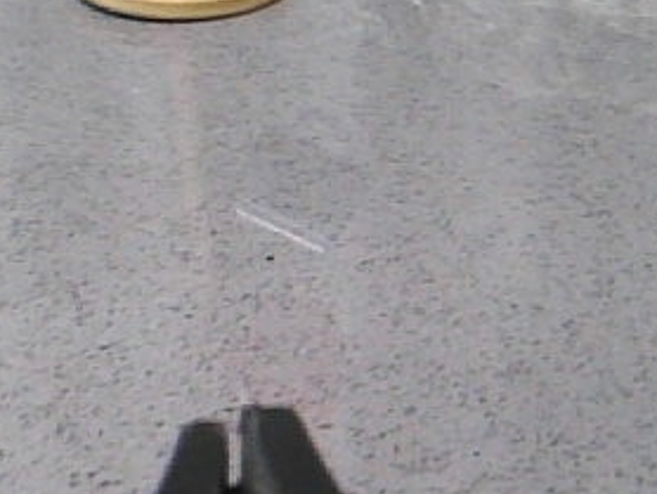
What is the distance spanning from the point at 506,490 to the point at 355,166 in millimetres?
179

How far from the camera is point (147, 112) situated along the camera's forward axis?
19.36 inches

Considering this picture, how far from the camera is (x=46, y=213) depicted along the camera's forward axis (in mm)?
415

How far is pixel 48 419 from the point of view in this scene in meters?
0.319

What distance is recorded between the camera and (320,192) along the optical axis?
17.04 inches

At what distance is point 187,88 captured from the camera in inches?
20.15

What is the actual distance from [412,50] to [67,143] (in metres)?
0.179

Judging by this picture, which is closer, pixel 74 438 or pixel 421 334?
pixel 74 438

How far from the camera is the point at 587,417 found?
326mm

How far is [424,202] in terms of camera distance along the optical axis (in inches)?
16.81

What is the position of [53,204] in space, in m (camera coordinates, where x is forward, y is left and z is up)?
(0.421, 0.102, 0.016)

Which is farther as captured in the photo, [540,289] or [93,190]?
[93,190]

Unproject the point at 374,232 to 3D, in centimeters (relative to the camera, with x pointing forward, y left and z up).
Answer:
(40.8, -1.6, 0.5)

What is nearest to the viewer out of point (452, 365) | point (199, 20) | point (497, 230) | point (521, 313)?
point (452, 365)

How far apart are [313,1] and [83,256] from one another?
0.270m

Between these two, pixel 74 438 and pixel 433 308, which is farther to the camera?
pixel 433 308

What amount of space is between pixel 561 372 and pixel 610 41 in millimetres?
267

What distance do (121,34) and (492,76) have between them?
0.184 m

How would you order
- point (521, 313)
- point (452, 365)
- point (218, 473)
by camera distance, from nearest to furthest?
point (218, 473) < point (452, 365) < point (521, 313)

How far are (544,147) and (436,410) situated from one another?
0.173m

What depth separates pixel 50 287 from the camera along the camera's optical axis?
0.375 metres

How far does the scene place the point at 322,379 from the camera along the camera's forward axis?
337 millimetres

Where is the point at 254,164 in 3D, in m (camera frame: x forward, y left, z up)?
(0.451, 0.029, 0.032)
